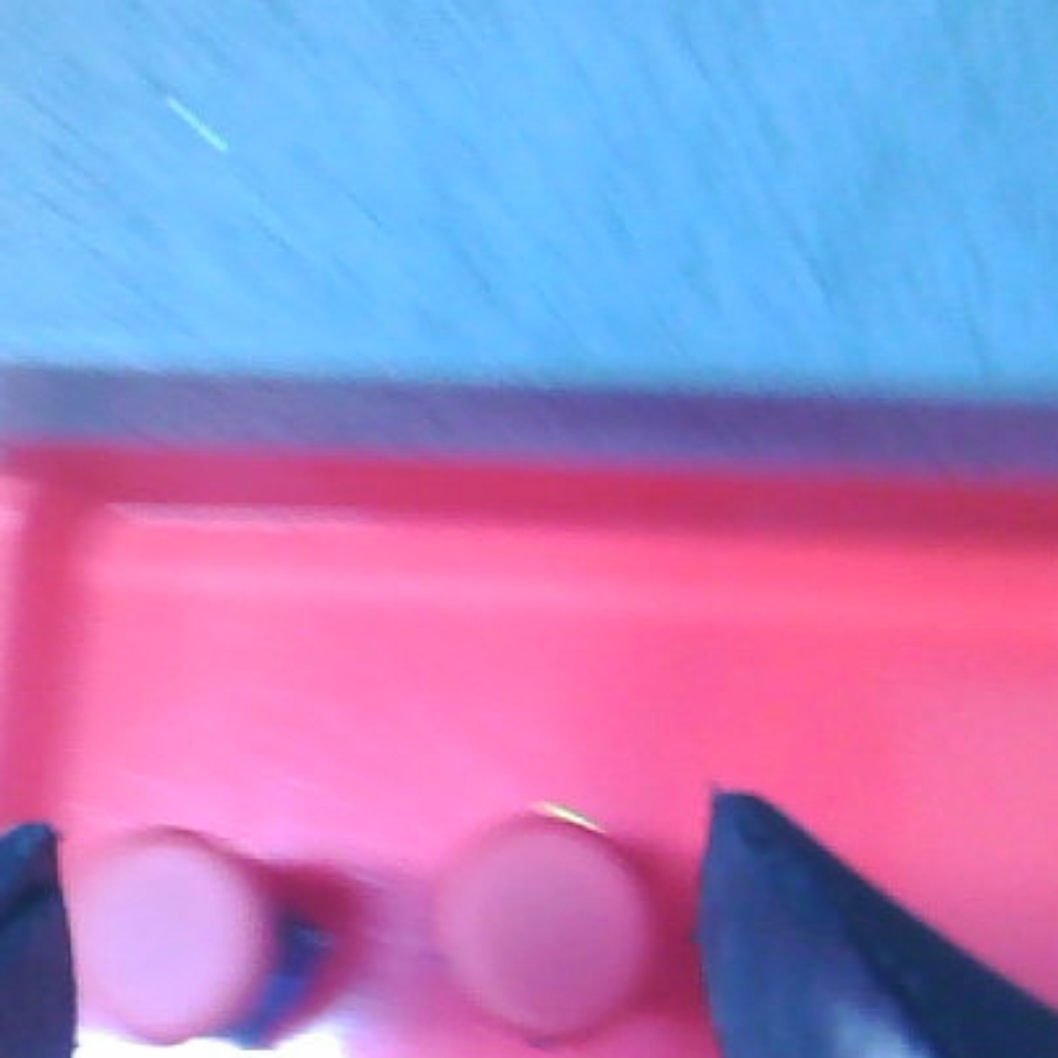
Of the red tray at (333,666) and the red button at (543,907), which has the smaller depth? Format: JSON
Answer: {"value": "red button"}
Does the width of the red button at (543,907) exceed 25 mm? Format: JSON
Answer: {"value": true}
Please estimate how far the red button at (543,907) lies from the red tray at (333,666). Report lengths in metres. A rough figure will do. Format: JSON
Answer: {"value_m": 0.11}
